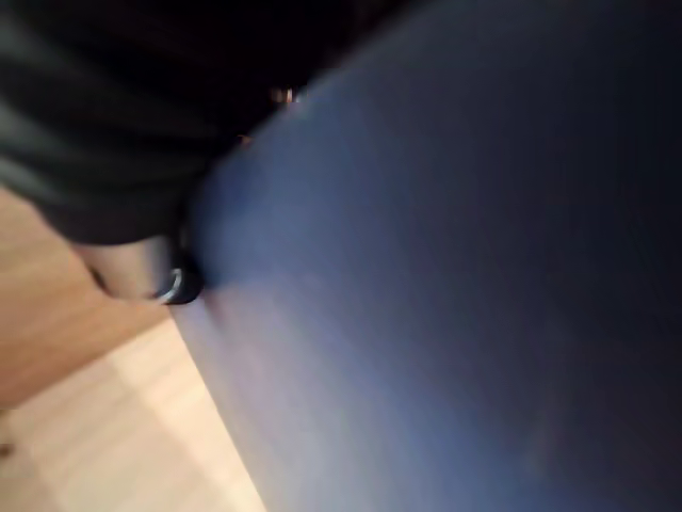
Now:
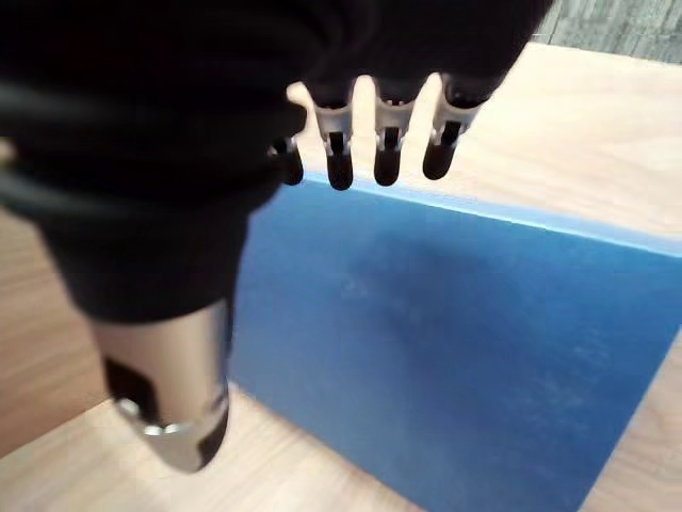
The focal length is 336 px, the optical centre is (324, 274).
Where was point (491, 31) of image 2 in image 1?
moved
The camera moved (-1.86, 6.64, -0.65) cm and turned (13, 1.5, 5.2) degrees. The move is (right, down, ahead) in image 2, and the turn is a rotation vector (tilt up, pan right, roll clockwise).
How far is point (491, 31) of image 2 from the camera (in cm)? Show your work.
Same point in image 1: it moved, so can't triangulate
Depth ~ 6.7 cm
